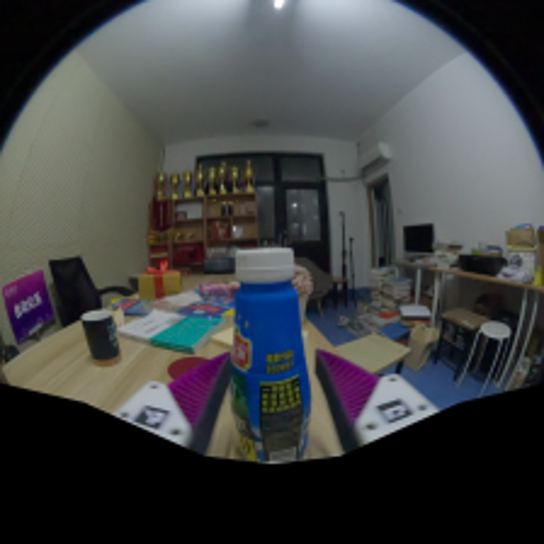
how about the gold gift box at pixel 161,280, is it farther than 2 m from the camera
no
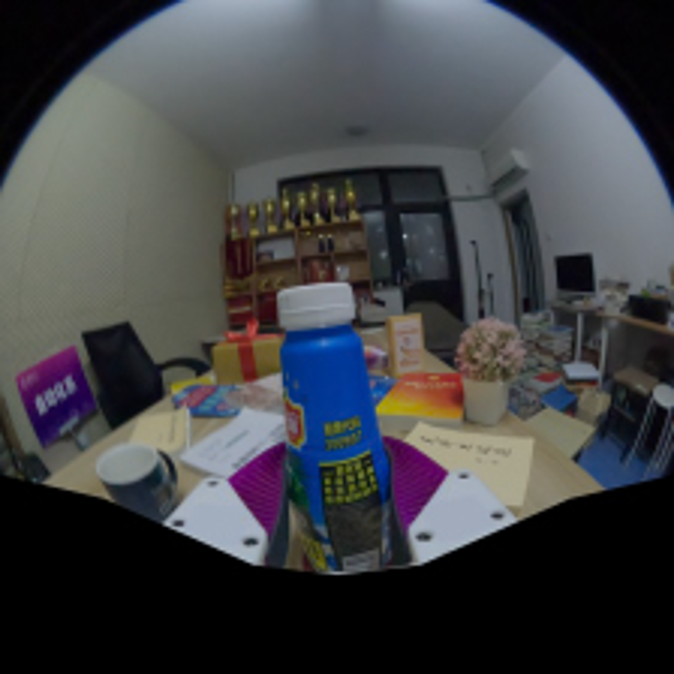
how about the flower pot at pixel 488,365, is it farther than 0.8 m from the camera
no
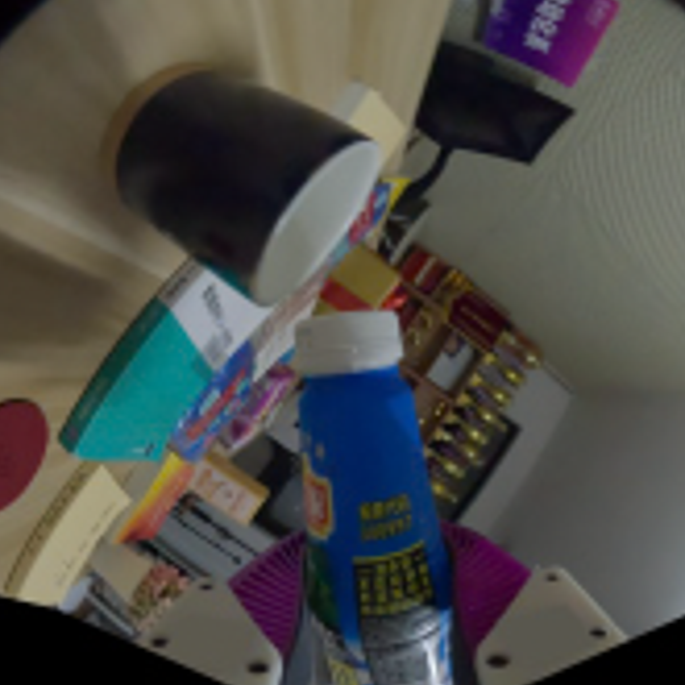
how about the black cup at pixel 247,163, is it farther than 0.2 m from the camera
no
